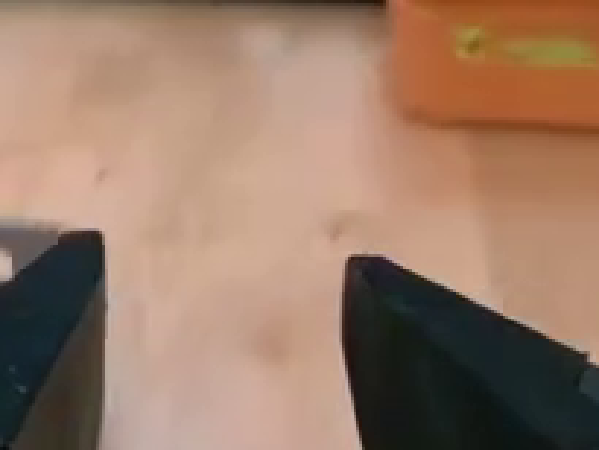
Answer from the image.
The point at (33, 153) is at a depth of 20.9 in.
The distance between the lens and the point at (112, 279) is 18.3 in.
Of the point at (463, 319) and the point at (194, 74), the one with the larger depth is the point at (194, 74).
